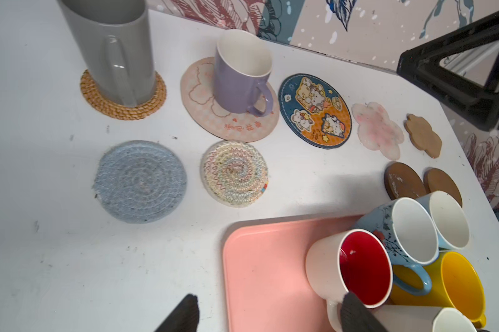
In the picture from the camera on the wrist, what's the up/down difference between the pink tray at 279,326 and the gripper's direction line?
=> 7.5 in down
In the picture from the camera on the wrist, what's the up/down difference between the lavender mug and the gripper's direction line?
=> 4.1 in up
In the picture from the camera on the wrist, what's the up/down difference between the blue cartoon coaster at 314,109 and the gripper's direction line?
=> 0.6 in up
